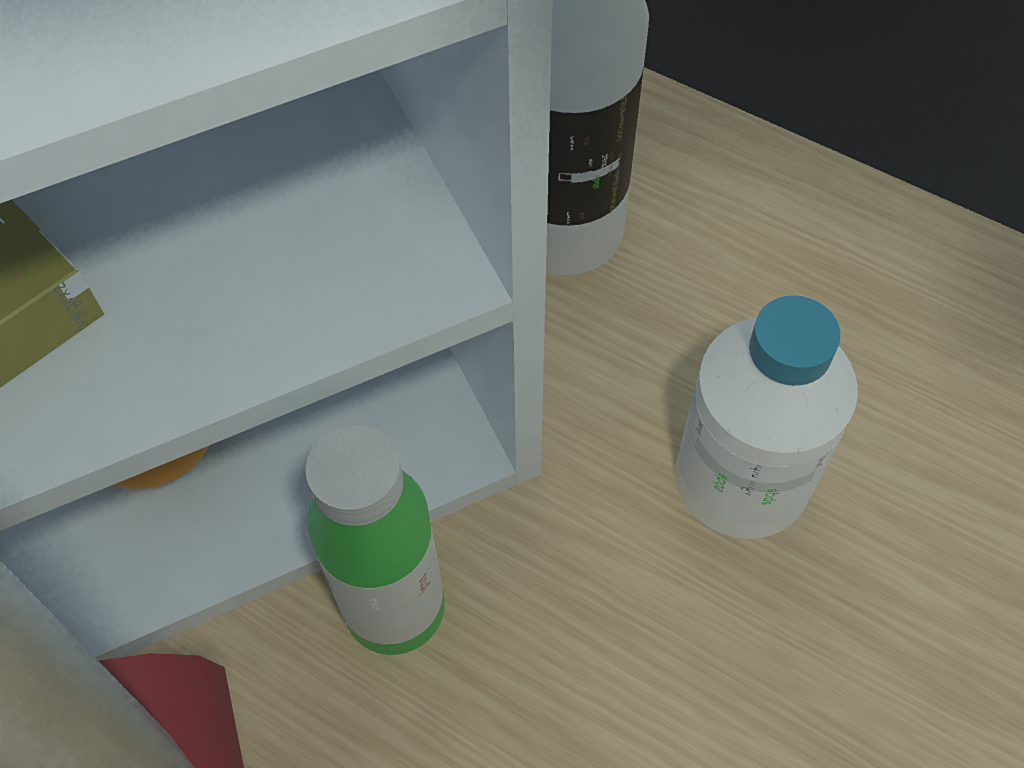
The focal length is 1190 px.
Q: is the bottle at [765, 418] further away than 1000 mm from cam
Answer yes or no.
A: no
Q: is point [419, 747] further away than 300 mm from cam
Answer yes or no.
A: yes
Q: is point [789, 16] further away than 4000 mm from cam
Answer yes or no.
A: no
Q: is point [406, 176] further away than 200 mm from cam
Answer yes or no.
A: yes
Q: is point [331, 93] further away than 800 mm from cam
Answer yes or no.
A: no
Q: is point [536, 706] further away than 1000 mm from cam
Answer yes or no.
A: no
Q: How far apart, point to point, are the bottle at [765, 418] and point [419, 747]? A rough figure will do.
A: 188 mm
